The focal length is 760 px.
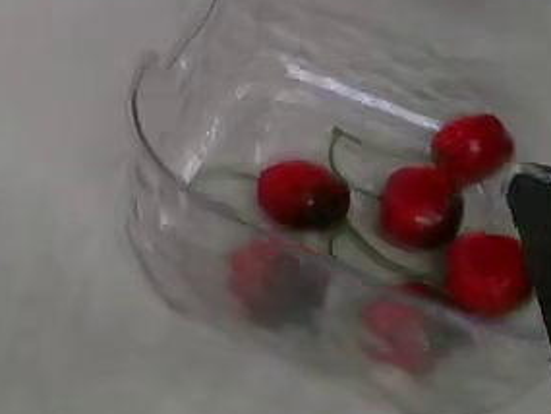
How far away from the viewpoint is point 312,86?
32.8 centimetres

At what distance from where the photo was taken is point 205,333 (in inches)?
9.83

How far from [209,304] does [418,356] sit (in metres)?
0.070

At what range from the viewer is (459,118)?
0.304m

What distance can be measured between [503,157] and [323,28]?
102 mm

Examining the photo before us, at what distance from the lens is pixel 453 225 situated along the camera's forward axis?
28.5 centimetres

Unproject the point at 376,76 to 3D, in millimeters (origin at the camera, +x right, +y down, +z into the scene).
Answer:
(44, -58, 340)

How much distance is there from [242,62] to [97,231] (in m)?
0.107

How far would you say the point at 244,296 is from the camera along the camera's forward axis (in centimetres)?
26.0

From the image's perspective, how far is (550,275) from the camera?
0.325 feet

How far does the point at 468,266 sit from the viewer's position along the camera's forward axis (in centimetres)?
26.5

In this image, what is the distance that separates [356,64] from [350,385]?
15.1cm

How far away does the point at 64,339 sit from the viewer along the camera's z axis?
0.777ft

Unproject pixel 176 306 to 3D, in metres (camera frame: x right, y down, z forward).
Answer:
(-0.033, 0.032, 0.252)

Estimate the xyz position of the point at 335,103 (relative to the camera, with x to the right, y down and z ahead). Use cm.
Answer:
(2.5, -4.4, 32.6)

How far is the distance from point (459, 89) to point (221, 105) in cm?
11.0

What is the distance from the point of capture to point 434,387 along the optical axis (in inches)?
10.07
